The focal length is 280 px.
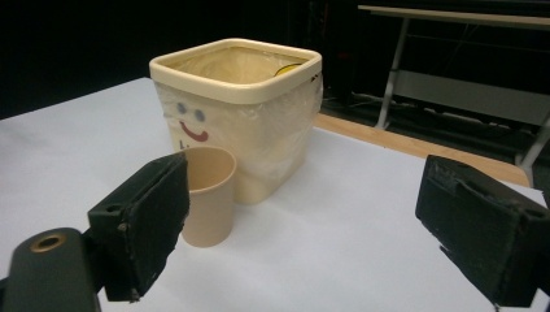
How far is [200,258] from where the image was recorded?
0.275 m

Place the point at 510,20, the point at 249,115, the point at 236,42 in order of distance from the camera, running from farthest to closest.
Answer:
the point at 510,20, the point at 236,42, the point at 249,115

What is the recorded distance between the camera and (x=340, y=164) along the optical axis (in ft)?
1.355

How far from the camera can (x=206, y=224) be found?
26.3 cm

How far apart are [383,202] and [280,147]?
0.152m

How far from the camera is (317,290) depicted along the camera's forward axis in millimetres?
250

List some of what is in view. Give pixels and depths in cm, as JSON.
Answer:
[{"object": "cup", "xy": [209, 195], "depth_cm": 24.2}, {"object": "bin", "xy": [247, 111], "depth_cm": 25.9}]

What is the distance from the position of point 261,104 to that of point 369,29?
1873 mm

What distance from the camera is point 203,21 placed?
1312mm

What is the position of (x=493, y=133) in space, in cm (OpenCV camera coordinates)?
(144.5, -14.8, 184.5)

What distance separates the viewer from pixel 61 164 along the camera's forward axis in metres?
0.396

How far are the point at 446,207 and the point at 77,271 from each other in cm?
8.8

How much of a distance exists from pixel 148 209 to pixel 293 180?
0.317 metres

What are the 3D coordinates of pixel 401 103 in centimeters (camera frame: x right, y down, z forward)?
(95.6, -39.3, 211.7)

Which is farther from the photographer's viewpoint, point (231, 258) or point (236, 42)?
point (236, 42)

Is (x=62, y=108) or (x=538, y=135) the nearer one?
(x=62, y=108)

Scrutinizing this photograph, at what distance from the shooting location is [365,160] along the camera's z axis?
42.3 cm

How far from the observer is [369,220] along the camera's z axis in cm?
32.1
